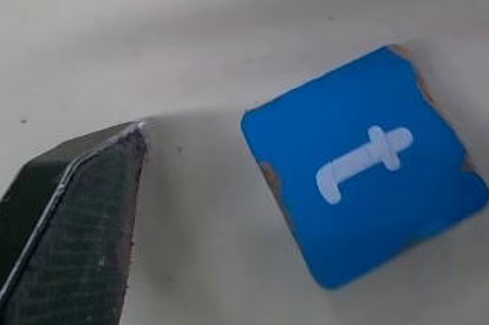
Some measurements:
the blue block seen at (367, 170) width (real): 1.2 in.
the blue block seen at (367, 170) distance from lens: 3.9 in.
